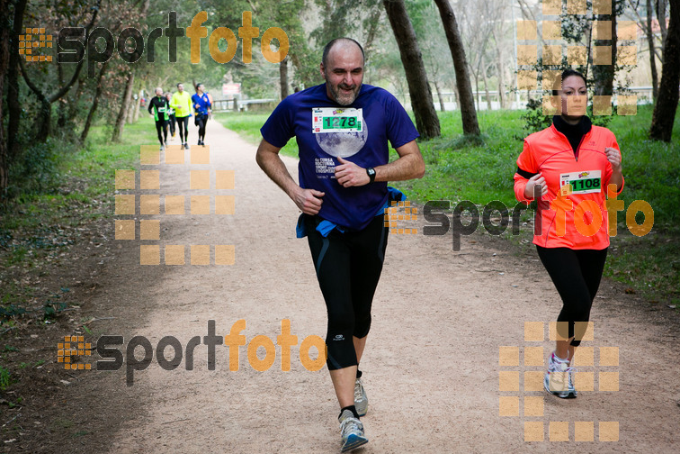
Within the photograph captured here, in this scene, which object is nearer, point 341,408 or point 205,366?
point 341,408

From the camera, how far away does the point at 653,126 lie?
16.6 metres

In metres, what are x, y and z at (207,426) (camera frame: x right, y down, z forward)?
(-0.88, 1.32, 4.45)

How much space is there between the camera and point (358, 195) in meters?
4.06

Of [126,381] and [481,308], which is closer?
[126,381]

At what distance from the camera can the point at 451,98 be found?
67.2m

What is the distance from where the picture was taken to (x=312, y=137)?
13.2 feet

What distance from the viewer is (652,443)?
13.0 ft

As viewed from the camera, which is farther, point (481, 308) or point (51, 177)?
point (51, 177)

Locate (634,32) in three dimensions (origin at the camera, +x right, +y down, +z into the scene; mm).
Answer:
(13341, -8778, 30401)

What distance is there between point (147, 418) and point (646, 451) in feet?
10.5

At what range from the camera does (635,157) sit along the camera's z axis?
47.7ft

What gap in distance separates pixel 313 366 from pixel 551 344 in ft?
6.82

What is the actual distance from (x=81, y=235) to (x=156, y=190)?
4641mm

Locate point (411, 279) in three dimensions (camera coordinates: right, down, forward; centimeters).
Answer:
(85, 63, 798)

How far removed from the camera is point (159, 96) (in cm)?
2139

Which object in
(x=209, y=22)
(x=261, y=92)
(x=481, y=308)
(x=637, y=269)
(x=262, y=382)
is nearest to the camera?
(x=262, y=382)

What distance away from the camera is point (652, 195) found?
11437mm

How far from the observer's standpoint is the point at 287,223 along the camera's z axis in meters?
11.5

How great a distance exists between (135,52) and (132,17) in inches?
107

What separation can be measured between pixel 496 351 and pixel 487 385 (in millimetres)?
719

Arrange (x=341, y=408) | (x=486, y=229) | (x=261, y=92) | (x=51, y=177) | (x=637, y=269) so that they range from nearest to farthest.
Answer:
(x=341, y=408), (x=637, y=269), (x=486, y=229), (x=51, y=177), (x=261, y=92)

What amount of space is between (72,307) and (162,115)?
1520cm
